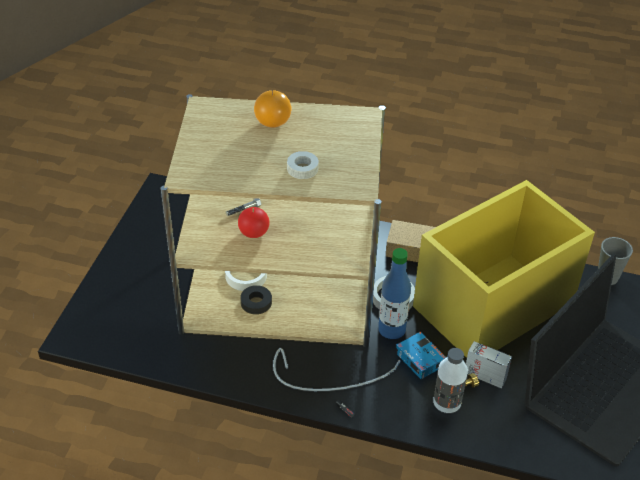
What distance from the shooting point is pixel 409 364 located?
2073 millimetres

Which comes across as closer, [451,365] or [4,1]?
[451,365]

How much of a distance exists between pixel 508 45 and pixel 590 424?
99.44 inches

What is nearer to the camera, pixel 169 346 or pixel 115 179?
pixel 169 346

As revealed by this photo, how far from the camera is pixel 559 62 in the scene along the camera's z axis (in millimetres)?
4105

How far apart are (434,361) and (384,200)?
1477 mm

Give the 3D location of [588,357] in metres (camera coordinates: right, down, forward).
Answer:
(0.564, 0.247, 2.092)

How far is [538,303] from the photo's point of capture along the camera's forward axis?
210.3cm

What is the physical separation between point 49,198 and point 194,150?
5.519 feet

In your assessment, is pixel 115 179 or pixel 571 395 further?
pixel 115 179

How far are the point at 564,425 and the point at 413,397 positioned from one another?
30.2cm

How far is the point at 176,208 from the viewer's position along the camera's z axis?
7.912 ft

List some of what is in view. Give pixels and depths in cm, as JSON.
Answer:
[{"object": "box", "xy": [420, 355], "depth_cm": 206.6}, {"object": "bottle", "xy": [395, 297], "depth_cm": 204.0}]

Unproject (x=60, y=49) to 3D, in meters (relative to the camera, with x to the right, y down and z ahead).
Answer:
(-1.068, -0.784, 4.096)

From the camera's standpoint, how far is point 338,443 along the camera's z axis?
2762mm

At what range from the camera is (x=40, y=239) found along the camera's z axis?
3310 mm

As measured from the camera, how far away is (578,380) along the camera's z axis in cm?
204.7

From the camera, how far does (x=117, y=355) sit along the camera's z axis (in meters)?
2.09
